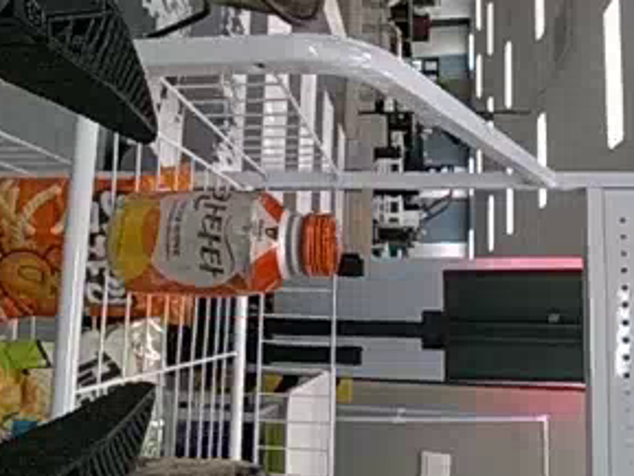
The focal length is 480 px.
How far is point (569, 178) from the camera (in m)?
0.46
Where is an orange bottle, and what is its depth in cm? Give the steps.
Pixel: (213, 242)
Edges: (108, 243), (338, 243)
Size in pixels = 338 − 108 = 230 px
Physical size ≈ 13.0 cm
Depth = focal length × physical size ÷ size in pixels = 480 × 13.0 ÷ 230 = 27.1 cm
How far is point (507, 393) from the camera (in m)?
2.01
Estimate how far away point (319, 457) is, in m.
1.36
